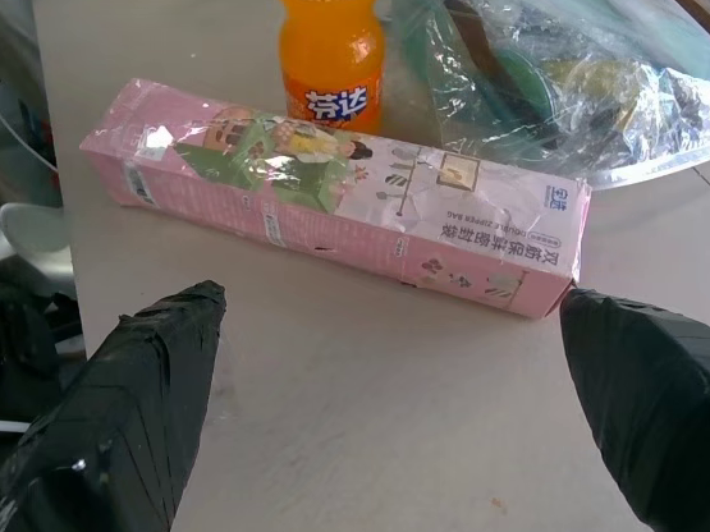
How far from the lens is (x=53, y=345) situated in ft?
1.311

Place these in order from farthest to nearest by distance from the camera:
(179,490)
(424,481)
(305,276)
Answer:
(305,276) > (424,481) > (179,490)

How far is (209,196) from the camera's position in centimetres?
27.3

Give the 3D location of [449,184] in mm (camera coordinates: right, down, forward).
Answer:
(48, -41, 255)

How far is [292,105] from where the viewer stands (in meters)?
0.297

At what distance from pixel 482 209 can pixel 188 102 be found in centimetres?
17.2

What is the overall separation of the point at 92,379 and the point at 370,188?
0.204 meters

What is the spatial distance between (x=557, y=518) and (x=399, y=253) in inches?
5.46

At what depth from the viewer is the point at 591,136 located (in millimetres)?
305

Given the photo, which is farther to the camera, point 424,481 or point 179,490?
point 424,481

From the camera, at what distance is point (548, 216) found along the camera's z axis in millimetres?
245

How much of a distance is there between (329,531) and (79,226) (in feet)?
0.741

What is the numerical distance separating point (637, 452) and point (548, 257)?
6.66 inches

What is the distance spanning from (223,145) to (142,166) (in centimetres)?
4.6

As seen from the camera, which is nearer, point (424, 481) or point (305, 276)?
point (424, 481)

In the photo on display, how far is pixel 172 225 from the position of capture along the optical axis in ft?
0.982

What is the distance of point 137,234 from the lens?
0.974 ft

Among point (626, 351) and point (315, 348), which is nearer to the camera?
point (626, 351)

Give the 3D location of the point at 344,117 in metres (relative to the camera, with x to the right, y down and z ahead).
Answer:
(-0.006, -0.086, 0.292)

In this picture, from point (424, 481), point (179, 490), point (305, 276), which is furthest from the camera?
point (305, 276)

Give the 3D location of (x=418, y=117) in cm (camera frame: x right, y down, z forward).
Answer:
(4.2, -9.6, 32.6)

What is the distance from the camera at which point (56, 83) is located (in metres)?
0.367

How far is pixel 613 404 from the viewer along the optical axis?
8.3 cm
